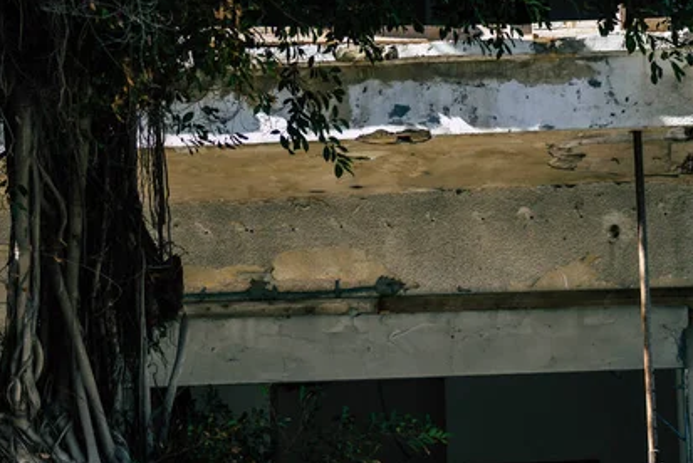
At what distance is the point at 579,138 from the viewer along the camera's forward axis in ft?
50.5

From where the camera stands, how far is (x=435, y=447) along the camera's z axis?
25868mm

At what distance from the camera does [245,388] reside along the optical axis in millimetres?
19129

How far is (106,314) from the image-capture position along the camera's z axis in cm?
1241

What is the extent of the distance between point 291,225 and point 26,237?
5.19 meters

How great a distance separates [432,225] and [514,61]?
2179 millimetres

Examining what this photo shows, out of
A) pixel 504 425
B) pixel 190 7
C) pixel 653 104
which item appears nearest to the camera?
pixel 190 7

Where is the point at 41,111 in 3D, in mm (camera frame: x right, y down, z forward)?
(-1232, -484, 11988)

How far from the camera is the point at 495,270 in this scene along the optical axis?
1686 centimetres

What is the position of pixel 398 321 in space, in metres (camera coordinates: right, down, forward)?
(0.30, 0.51, 16.96)

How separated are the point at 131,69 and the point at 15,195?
2.81ft

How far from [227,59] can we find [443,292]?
569cm

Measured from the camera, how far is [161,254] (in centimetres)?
1297

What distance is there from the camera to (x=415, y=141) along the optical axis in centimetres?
1512

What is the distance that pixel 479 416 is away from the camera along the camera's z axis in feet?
81.3

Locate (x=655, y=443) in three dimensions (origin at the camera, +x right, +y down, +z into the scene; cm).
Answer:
(149, 103, 1433)

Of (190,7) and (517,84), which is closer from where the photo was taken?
(190,7)

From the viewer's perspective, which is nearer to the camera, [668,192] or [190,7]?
[190,7]

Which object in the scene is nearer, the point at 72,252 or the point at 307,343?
the point at 72,252

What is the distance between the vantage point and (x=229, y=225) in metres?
17.1

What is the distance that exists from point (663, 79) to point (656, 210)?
204 centimetres

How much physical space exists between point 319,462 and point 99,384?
3.43 feet

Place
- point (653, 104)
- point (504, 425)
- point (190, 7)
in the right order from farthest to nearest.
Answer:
point (504, 425), point (653, 104), point (190, 7)
